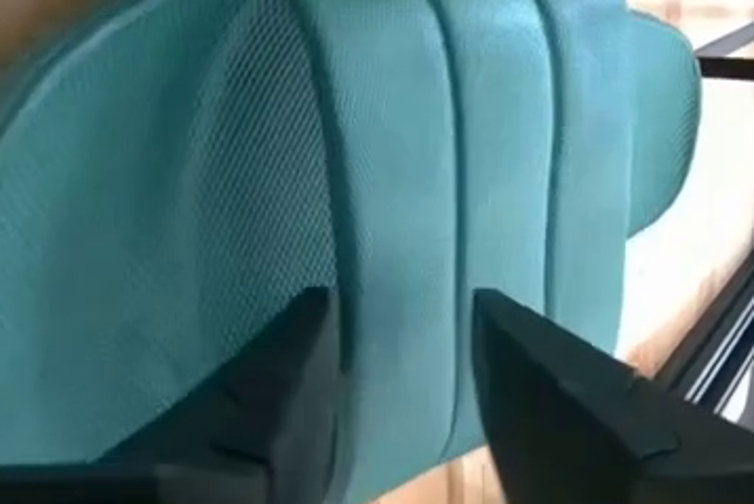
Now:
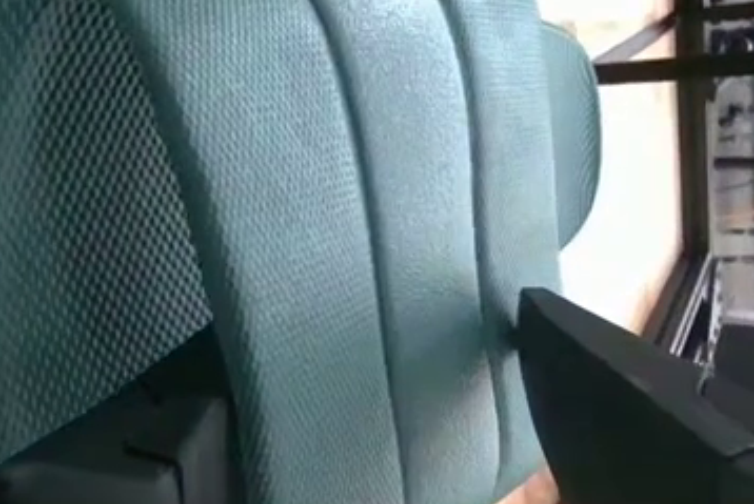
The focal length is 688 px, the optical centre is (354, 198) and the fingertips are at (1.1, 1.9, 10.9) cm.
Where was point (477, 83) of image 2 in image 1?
[565, 90]
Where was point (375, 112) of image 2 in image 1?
[477, 114]
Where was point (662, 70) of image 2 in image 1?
out of view
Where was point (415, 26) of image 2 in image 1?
[520, 42]
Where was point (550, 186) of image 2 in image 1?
[626, 177]
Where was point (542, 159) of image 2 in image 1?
[624, 148]
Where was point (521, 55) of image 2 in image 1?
[607, 68]
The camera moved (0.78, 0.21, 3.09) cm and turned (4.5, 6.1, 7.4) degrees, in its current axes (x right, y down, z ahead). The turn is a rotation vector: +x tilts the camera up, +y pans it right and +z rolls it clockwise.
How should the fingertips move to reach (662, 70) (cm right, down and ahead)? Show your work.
In image 1: out of view, so can't triangulate
Estimated depth ~ 32.6 cm
Right of the camera = (x - centre x) * depth / focal length = (662 - 354) * 32.6 / 688 = 14.6 cm
Down from the camera = (y - centre y) * depth / focal length = (70 - 198) * 32.6 / 688 = -6.1 cm
Offset = (right, down, depth) - fingertips = (14.6, -6.1, 32.6) - (1.1, 1.9, 10.9) = (13.5, -8.0, 21.7) cm
Between the fingers? no
